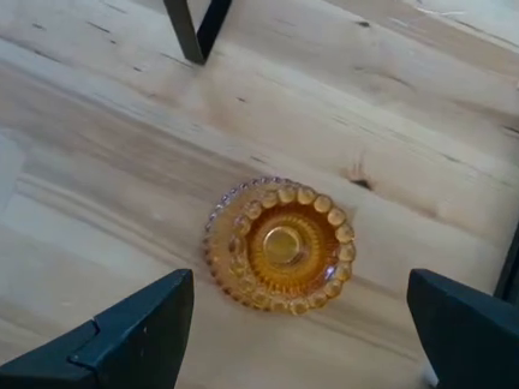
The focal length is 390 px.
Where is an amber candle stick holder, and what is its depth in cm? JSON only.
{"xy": [279, 241], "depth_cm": 20.4}
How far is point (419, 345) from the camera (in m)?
0.215
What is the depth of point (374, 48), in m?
0.222
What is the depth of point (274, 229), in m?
0.203
